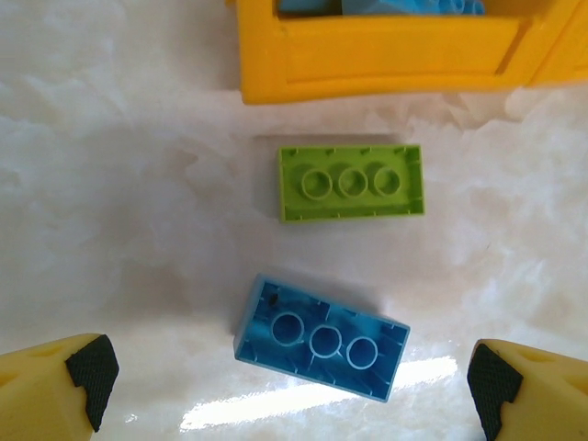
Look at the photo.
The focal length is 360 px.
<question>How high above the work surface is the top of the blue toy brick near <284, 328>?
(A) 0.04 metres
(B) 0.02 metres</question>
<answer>(B)</answer>
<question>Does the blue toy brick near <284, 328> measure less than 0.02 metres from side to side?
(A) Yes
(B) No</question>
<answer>(B)</answer>
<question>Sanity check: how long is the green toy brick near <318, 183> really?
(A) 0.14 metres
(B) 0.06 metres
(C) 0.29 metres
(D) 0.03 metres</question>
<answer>(B)</answer>
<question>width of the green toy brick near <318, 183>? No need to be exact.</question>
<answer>0.03 metres</answer>
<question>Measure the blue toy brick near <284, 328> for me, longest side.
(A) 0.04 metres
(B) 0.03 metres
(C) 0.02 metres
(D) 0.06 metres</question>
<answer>(D)</answer>
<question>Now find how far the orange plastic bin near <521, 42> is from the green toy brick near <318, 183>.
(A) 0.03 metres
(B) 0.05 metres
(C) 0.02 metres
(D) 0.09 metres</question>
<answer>(D)</answer>
